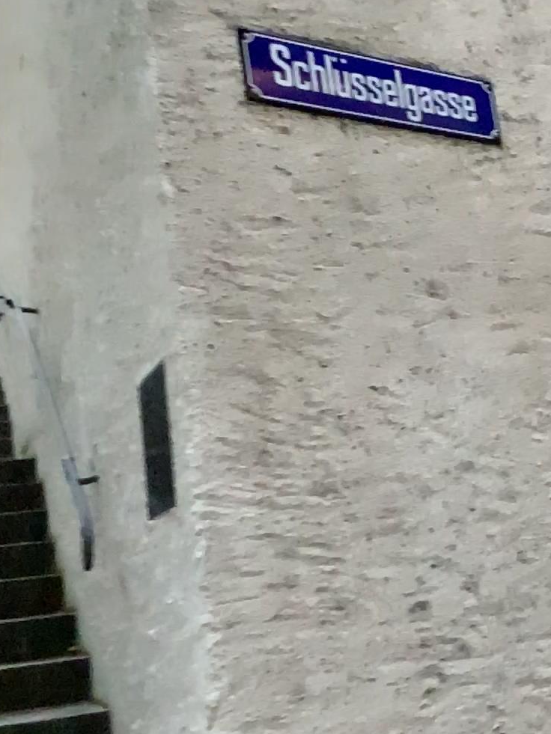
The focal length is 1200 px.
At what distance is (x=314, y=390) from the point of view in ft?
10.00

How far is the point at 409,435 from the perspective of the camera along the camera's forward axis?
125 inches

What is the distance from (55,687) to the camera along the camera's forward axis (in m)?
4.36

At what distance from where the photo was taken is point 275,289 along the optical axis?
3.06m

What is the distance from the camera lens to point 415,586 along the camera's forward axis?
3.03 m

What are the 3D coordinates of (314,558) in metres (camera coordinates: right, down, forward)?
(0.09, 0.47, 2.91)

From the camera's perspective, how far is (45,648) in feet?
15.0

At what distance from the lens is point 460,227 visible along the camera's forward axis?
3.47m

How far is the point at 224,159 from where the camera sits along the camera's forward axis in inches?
122

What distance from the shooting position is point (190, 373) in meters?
2.91

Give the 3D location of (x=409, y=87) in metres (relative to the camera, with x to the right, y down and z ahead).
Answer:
(0.39, -0.82, 3.51)

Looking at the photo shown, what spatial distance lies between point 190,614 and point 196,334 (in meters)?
0.67

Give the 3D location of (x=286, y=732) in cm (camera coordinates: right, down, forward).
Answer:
(2, 84, 273)
